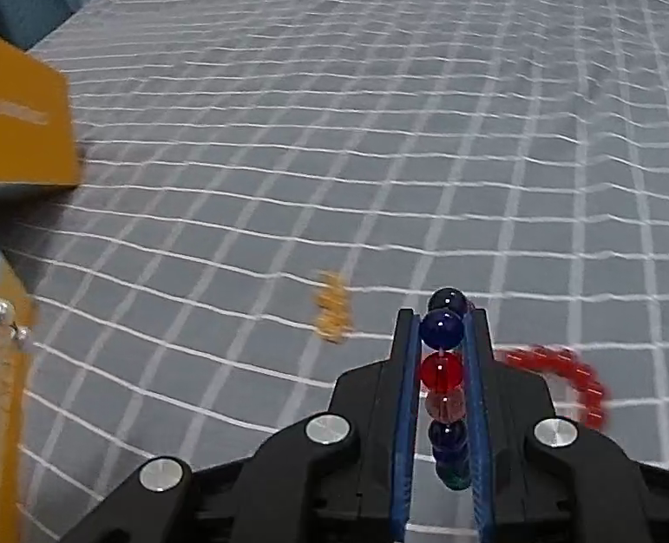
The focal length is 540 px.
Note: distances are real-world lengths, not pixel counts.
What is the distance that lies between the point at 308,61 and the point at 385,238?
1.112 ft

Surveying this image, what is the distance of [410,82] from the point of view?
1.751 ft

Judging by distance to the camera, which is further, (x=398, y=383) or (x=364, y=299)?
(x=364, y=299)

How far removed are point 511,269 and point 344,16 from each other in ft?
1.731

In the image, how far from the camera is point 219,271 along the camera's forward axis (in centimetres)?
38.1

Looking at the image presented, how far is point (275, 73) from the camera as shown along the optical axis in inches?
23.92

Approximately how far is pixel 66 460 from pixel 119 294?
0.135 meters

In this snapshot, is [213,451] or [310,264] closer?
[213,451]

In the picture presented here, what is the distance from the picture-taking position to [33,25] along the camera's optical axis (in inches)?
36.74

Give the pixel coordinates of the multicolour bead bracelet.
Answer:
[443,374]

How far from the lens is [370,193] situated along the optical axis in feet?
1.357

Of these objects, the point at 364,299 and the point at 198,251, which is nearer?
the point at 364,299

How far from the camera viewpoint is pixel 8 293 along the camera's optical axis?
34.6 centimetres

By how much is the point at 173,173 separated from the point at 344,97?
0.193 metres

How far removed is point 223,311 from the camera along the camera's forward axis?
0.352 meters

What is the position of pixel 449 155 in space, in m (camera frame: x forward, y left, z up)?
(0.430, -0.096, 0.096)

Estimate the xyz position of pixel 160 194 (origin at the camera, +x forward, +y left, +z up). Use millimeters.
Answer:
(465, 160, 64)

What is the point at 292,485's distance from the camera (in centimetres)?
6.8
